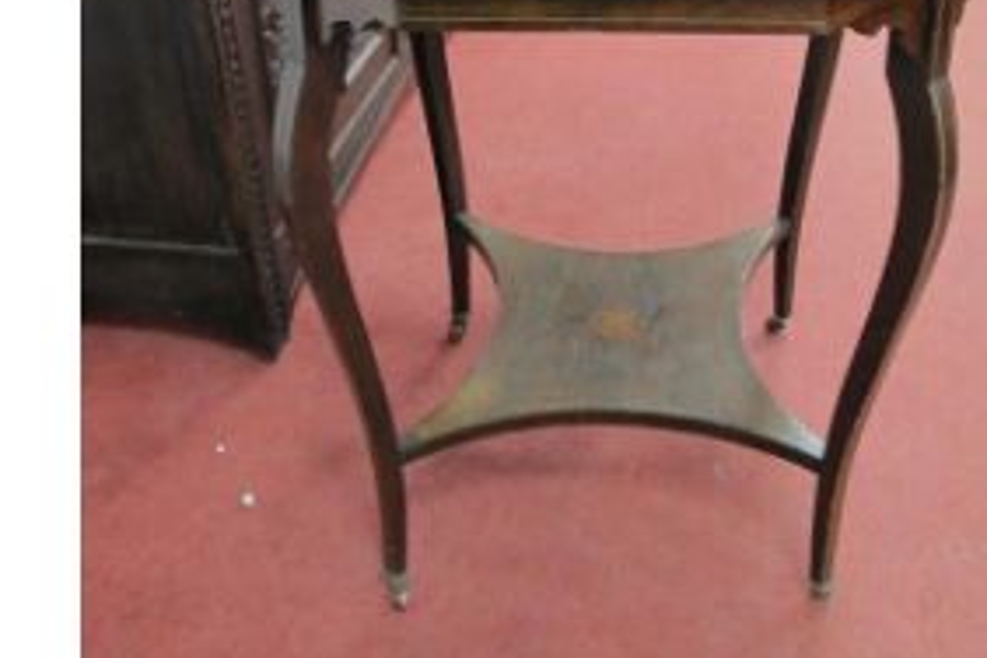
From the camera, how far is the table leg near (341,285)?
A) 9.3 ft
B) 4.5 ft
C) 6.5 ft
B
